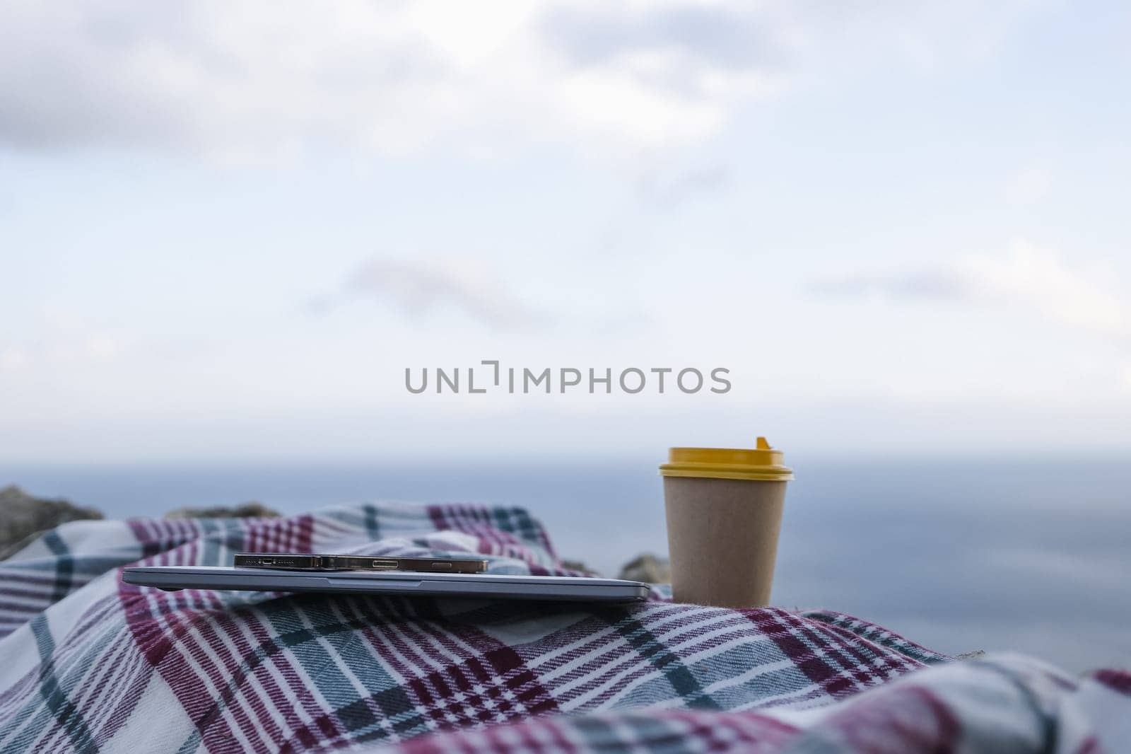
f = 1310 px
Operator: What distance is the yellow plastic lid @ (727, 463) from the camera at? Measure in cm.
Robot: 87.3 cm
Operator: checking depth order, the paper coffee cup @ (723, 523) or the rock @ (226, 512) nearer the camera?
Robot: The paper coffee cup
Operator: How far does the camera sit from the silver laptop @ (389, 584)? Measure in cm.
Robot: 78.7 cm
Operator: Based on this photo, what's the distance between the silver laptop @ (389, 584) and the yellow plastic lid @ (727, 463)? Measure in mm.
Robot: 241 mm
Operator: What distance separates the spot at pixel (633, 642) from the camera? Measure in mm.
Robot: 779 mm
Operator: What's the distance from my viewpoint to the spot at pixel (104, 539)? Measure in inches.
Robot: 46.4 in
